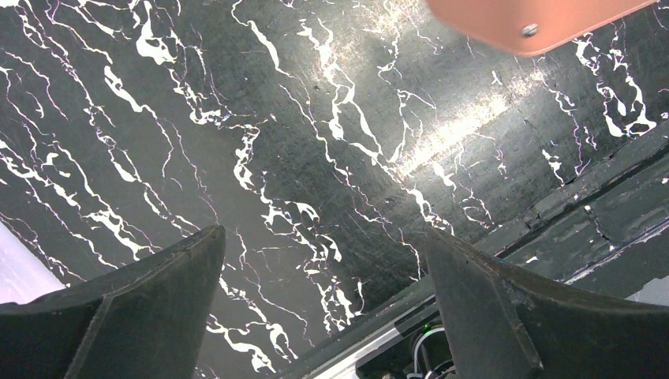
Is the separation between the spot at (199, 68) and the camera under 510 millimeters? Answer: Yes
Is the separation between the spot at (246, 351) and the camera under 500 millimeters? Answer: Yes
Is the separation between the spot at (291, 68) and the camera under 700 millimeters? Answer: Yes
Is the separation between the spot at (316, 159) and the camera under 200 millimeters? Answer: No
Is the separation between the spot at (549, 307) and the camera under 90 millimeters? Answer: Yes
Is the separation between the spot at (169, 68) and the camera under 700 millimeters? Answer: Yes
